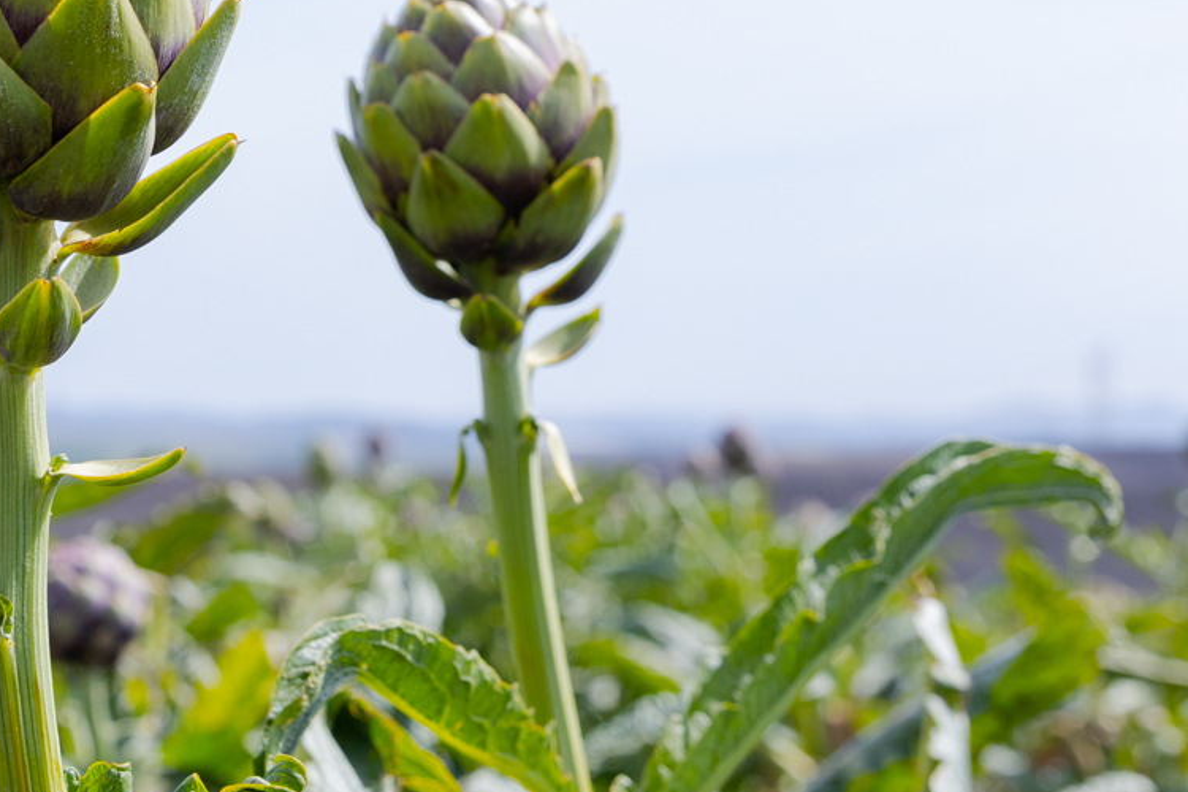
Q: What's the range from the camera to the artichoke leaf at pixel (154,203)? A rough figure will do. Reply in plain English.
A: Depth: 482 mm.
Q: How far into the scene is the smaller artichoke bud at pixel (480,143), counting from the camera? A rough figure will do. Reply in plain English.
A: 635 mm.
